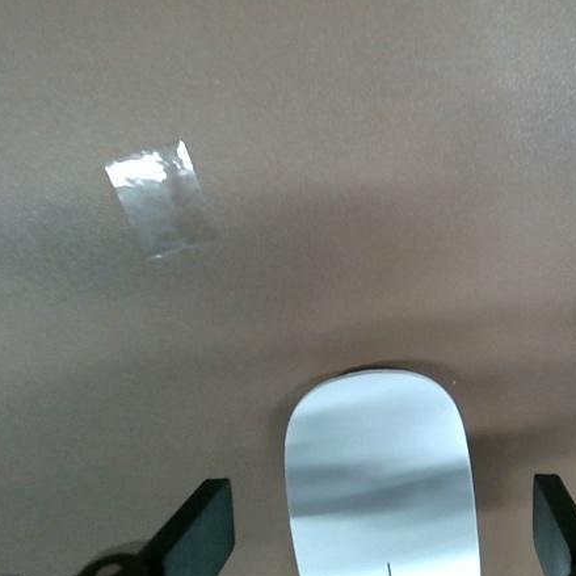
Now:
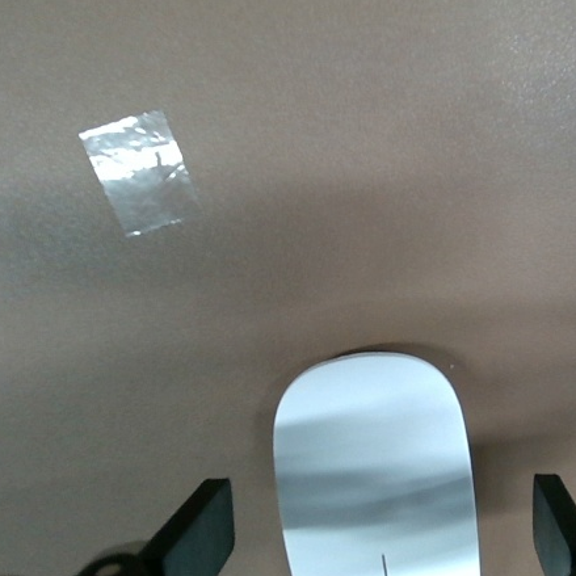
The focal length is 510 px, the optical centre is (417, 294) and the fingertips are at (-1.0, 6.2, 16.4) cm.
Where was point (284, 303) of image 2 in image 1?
[294, 322]
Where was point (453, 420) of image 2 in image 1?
[454, 432]
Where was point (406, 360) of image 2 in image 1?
[409, 376]
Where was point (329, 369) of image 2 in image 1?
[337, 385]
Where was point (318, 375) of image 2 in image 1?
[326, 391]
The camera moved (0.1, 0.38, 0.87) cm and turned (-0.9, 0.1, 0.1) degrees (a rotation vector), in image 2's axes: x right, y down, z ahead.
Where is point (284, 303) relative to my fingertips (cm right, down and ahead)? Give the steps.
Match in image 1: (294, 322)
Lens distortion: small
Corrected for the turn = (294, 322) rotated by (0.9, -0.1, -0.1) degrees = (293, 314)
Disparity in y = 314 - 303 = 11 px
Pixels from centre = 314 - 294 = 20 px
Depth = (focal length × move down - pixels from centre × move ahead) / disparity = (510 × 0.38 - 20 × 0.87) / 11 = (193.8 - 17.4) / 11 = 176.4 / 11 = 16.0 cm
Right of the camera = (x - centre x) × depth / focal length = (284 - 417) × 16.0 / 510 = -4.2 cm
Down from the camera = (y - centre y) × depth / focal length = (303 - 294) × 16.0 / 510 = 0.3 cm
From the fingertips = (right, down, depth) - fingertips = (-4.2, 0.3, 16.0) - (-1.0, 6.2, 16.4) = (-3.2, -5.9, -0.4) cm
Is that point where the fingertips would close? no
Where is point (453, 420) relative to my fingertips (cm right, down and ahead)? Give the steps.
Match in image 1: (454, 432)
Lens distortion: small
Corrected for the turn = (454, 432) rotated by (0.9, -0.1, -0.1) degrees = (453, 423)
Disparity in y = 423 - 420 = 3 px, too small to triangulate
Estimated depth ≈ 15.3 cm
Right of the camera = (x - centre x) × depth / focal length = (453 - 417) × 15.3 / 510 = 1.1 cm
Down from the camera = (y - centre y) × depth / focal length = (420 - 294) × 15.3 / 510 = 3.8 cm
From the fingertips = (right, down, depth) - fingertips = (1.1, 3.8, 15.3) - (-1.0, 6.2, 16.4) = (2.1, -2.4, -1.1) cm
Is that point where the fingertips would close? no
